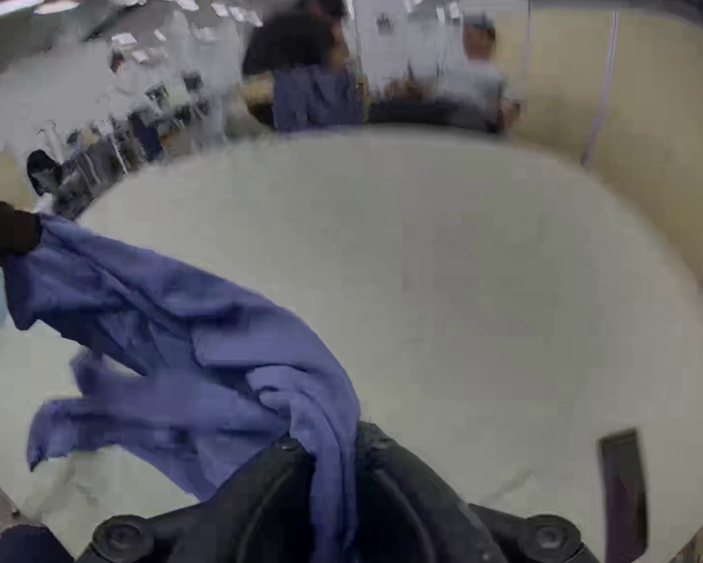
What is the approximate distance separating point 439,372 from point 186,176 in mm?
939

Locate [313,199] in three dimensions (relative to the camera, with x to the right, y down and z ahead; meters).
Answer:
(-0.076, -0.170, 0.553)

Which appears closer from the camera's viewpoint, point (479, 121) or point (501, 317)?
point (501, 317)

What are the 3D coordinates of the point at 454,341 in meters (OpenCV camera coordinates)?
(0.120, 0.068, 0.301)

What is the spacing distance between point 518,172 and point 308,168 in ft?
2.009

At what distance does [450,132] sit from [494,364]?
1.147 metres

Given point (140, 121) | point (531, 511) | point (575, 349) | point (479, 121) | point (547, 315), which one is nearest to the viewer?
point (531, 511)

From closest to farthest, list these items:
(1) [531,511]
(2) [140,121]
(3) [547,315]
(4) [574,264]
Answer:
(1) [531,511], (3) [547,315], (4) [574,264], (2) [140,121]

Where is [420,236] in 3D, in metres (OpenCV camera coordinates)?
(0.115, -0.076, 0.446)

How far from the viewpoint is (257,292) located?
36.9 centimetres

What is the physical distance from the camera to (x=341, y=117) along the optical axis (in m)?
1.031

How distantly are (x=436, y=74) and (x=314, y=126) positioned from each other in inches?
37.93

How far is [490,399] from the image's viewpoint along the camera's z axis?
24.7 centimetres

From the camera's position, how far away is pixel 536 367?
26.7cm

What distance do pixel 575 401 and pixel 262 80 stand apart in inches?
53.40

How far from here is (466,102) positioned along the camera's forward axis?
1.144 metres

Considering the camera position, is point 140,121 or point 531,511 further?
point 140,121

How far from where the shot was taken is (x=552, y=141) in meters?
1.408

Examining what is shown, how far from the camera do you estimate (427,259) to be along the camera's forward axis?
1.320 ft

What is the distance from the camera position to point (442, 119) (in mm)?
1110

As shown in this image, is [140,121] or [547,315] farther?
[140,121]

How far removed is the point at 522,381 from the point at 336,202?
1.466 ft

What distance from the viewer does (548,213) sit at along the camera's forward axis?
51.9cm
